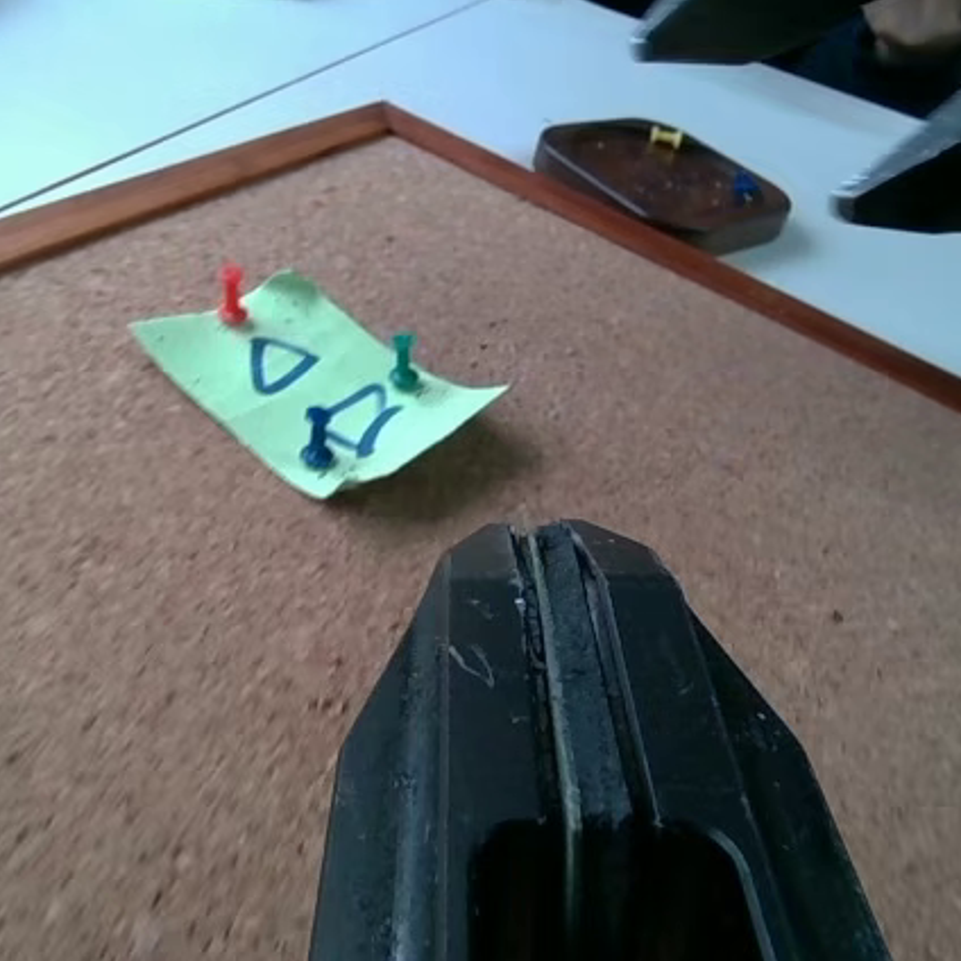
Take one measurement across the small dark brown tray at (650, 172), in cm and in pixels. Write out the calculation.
Physical size ≈ 10.0 cm
Opposite edges: (552, 126), (777, 232)
Apparent size = √((777 - 552)² + (232 - 126)²) = 249 px
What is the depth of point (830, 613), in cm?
19.2
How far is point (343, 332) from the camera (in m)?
0.230
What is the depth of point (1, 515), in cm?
16.5
